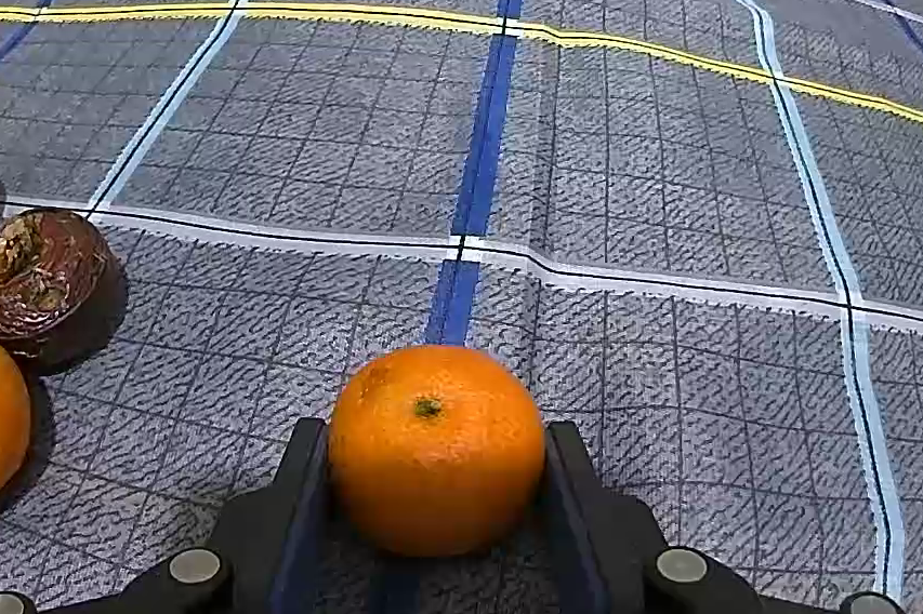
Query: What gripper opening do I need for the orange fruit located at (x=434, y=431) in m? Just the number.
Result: 0.035
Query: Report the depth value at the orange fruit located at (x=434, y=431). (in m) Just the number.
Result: 0.102
